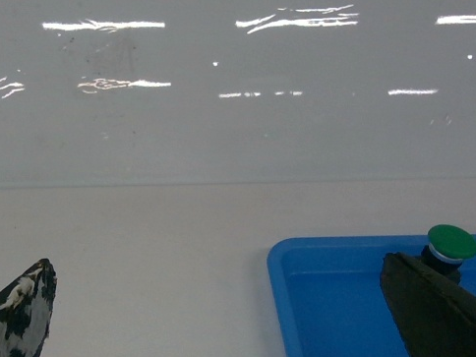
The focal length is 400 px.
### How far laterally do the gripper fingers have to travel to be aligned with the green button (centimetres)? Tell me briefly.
Taken left-right from the claw, the green button is located 22.5 centimeters to the right.

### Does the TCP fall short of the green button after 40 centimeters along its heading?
no

